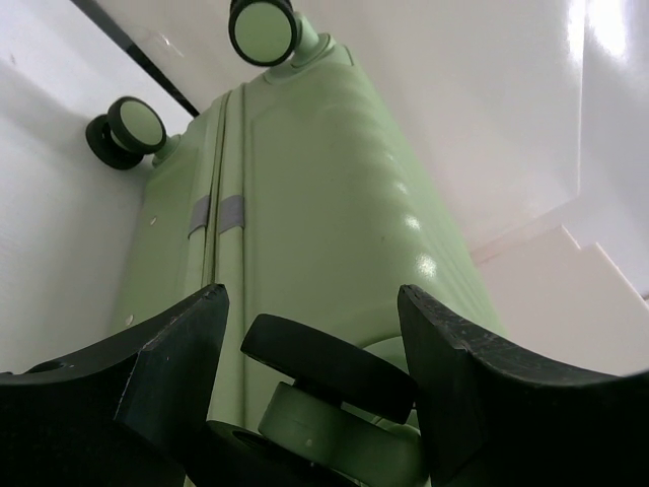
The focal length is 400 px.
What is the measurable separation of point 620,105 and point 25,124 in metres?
0.90

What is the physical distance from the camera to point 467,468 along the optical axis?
78mm

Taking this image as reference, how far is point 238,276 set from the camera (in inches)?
8.93

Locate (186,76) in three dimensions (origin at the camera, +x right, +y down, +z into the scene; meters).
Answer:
(-0.195, -0.238, 0.544)

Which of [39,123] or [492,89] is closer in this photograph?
[39,123]

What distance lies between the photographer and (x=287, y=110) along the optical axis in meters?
0.31

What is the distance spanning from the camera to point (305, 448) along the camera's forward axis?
0.331ft

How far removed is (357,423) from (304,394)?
0.053 feet

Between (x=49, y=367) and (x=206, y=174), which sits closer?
(x=49, y=367)

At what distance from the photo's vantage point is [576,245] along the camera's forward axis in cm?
89.3

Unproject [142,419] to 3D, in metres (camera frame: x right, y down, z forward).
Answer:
(-0.038, 0.035, 0.080)

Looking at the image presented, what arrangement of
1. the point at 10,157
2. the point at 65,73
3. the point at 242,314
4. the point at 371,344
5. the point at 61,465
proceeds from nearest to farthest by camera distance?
the point at 61,465
the point at 371,344
the point at 242,314
the point at 10,157
the point at 65,73

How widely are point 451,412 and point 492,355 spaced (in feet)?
0.06

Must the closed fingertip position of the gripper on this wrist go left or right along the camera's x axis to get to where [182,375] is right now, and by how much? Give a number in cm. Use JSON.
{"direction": "left", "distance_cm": 3.2}

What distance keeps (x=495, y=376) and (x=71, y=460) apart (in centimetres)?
6.9

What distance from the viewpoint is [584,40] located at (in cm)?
61.6

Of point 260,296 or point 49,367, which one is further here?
point 260,296

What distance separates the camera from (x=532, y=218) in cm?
94.0

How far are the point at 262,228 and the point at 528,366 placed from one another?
190mm

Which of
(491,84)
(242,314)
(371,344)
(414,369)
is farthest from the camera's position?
(491,84)

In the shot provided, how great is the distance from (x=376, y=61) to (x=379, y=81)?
32 millimetres

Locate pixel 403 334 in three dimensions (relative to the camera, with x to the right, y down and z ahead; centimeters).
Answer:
(2.7, 3.0, 14.0)

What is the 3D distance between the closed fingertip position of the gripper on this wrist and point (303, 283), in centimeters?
4.9

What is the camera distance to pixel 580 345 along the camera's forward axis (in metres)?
0.80

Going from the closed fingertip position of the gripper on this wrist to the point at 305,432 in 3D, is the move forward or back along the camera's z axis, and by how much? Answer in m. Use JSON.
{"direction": "back", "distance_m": 0.047}

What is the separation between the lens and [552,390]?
0.05 m

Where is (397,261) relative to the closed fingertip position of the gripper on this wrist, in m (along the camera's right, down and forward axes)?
(0.038, -0.011, 0.032)
